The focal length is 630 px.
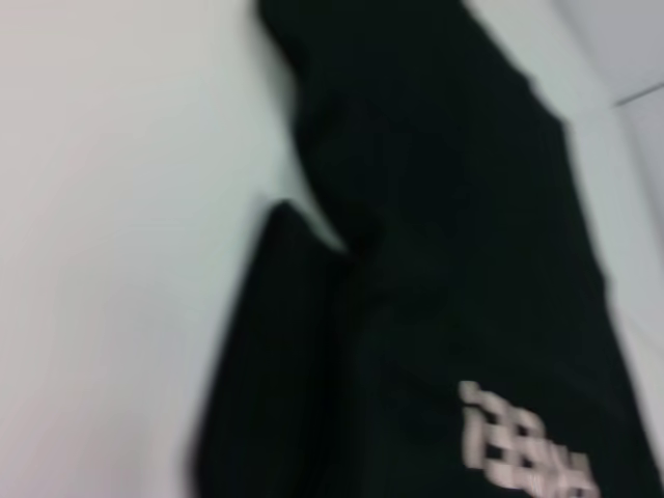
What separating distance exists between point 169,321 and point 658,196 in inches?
41.06

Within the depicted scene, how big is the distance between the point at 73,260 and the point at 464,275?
0.883ft

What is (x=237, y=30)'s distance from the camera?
31.8cm

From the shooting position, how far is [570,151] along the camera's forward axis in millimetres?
746

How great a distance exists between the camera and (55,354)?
0.616ft

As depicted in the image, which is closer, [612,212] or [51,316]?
[51,316]

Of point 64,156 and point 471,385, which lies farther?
point 471,385

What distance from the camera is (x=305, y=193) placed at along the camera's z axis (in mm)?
315

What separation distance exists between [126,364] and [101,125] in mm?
88

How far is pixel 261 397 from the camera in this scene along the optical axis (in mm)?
243

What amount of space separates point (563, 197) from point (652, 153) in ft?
1.81

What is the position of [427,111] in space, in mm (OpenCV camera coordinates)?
(76, -104, 465)

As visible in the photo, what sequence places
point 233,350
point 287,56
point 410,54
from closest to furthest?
1. point 233,350
2. point 287,56
3. point 410,54

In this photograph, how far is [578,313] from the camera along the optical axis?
0.55 metres

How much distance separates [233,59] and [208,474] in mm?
192

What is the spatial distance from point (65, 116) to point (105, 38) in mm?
45

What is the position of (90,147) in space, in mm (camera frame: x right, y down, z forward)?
(-82, -37, 223)

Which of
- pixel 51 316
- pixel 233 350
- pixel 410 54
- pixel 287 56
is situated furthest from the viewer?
pixel 410 54

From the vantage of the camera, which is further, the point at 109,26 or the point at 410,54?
the point at 410,54

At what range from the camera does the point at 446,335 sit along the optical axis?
1.181ft

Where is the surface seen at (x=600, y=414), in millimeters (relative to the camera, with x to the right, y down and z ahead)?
(211, 124, 490)

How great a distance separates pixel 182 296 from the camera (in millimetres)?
231

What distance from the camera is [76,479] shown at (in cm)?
18.0
